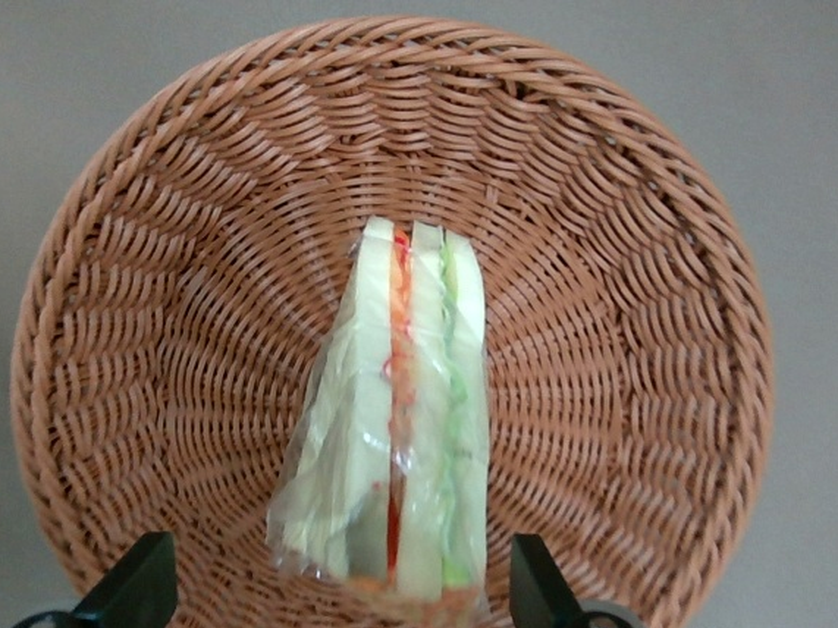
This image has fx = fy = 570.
planar TCP move to the sandwich located at (401, 426): Right 1.6 centimetres / up 3.0 centimetres.
lateral and vertical TCP move to the basket located at (181, 294): Left 8.2 centimetres / up 6.5 centimetres.
remaining fingertip advance to the basket located at (181, 294): 10.7 centimetres.
the sandwich located at (401, 426) forward offset from fingertips along the gripper's axis: 1.5 centimetres.
